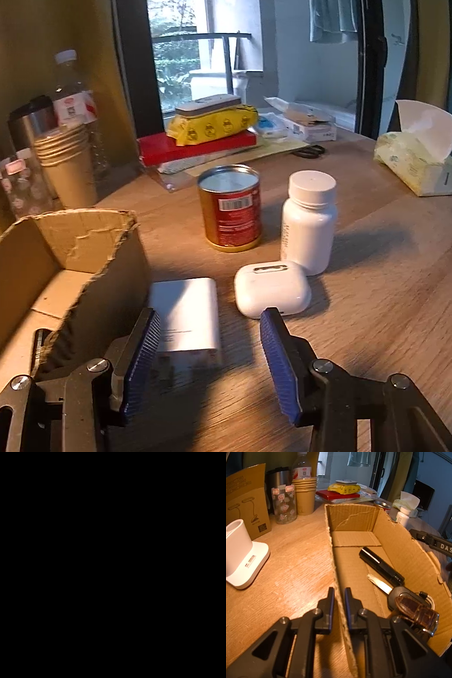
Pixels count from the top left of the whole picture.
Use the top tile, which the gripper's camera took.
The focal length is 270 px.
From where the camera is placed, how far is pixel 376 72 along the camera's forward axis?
783mm

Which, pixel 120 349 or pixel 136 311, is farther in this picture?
pixel 136 311

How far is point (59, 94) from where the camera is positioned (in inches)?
11.85

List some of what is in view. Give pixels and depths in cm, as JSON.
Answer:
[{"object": "white charger", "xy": [184, 311], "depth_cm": 16.0}]

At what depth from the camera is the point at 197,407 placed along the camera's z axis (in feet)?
0.43

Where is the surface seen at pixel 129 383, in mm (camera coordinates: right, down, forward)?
(-28, 47, 68)

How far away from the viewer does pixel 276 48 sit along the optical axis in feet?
6.18

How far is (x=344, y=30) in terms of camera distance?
4.098 ft

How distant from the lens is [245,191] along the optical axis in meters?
0.21

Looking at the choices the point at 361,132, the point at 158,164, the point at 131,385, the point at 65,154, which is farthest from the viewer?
the point at 361,132

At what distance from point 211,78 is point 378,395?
2558 mm

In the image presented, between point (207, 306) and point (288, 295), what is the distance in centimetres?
5.4

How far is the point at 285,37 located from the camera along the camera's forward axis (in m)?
1.83

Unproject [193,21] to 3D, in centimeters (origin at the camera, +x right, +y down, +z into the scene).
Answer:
(-27.1, -199.8, 206.3)

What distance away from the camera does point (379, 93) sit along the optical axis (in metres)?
0.83

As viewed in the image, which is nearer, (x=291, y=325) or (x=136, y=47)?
(x=291, y=325)

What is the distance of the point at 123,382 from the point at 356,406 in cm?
7.1

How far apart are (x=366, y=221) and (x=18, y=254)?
343 mm
